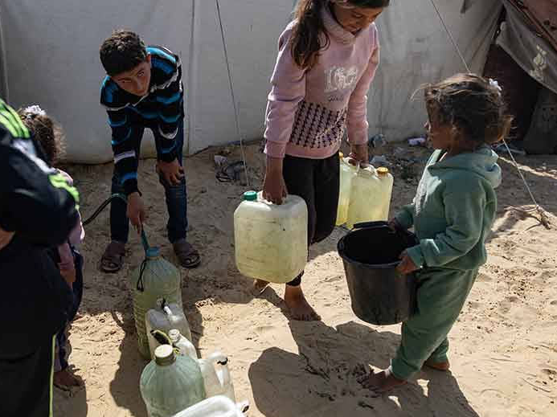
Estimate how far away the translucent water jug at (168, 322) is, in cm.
250.8
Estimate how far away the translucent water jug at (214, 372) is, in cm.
225.3
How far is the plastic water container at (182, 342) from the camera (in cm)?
223.2
